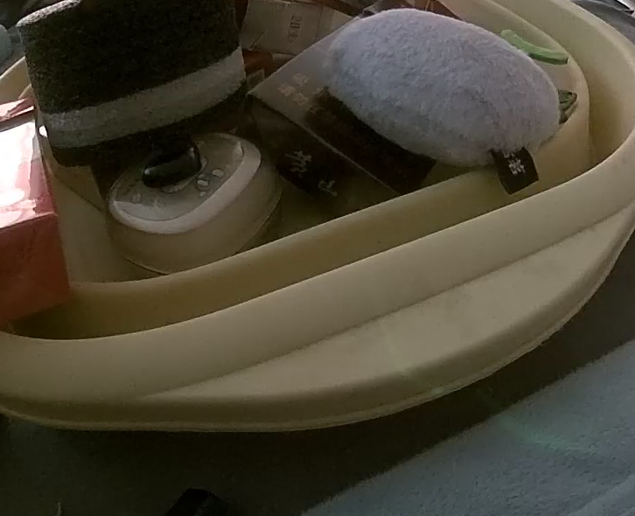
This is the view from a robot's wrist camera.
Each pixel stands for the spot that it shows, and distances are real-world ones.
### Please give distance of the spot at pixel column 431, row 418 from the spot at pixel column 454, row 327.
4.2 cm

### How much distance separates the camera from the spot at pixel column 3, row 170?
11.1 cm

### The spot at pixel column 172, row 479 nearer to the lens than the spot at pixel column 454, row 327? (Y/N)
N

